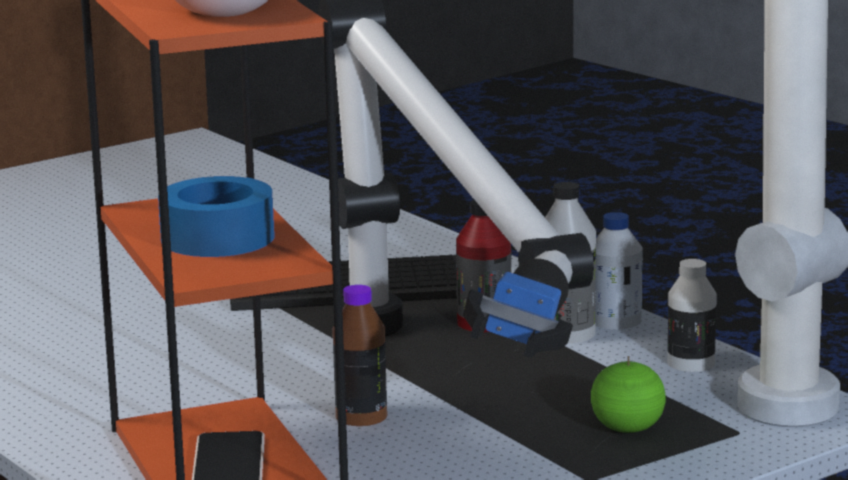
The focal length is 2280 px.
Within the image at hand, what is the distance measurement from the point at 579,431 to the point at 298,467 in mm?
317

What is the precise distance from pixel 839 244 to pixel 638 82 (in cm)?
455.9

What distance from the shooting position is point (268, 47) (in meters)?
6.45

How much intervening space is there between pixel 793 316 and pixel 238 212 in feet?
2.04

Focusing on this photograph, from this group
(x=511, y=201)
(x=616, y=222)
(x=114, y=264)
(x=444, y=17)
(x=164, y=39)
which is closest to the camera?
(x=164, y=39)

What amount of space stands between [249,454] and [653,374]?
0.44m

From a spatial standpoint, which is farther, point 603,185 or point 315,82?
point 315,82

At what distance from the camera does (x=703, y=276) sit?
8.538ft

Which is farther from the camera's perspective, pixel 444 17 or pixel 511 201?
pixel 444 17

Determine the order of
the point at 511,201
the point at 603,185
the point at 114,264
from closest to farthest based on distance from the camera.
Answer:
the point at 511,201, the point at 114,264, the point at 603,185

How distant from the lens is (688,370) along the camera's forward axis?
8.602 feet

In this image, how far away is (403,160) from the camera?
624.8 cm

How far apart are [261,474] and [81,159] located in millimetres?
1253

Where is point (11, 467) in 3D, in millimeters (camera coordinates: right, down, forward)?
(-440, 243, 2435)

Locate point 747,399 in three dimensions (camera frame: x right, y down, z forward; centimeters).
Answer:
(35.2, 17.4, 248.4)

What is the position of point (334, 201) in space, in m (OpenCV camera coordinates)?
(-0.085, -0.037, 2.177)

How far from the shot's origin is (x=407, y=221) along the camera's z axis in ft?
10.37

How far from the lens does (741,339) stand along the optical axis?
4934 millimetres

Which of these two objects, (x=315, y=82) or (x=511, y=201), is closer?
(x=511, y=201)

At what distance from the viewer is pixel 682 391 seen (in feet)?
8.42

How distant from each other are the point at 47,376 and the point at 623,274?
69.1 centimetres

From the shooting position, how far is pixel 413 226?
10.301 feet

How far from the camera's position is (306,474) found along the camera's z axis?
234.6cm
